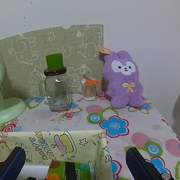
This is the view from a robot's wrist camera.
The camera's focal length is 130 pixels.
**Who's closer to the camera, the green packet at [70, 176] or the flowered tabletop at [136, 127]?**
green packet

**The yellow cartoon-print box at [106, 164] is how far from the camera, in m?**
0.140

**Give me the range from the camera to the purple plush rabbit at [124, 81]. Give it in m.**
0.427

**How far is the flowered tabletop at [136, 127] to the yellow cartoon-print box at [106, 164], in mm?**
228

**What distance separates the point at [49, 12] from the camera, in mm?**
422

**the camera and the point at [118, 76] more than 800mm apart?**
no

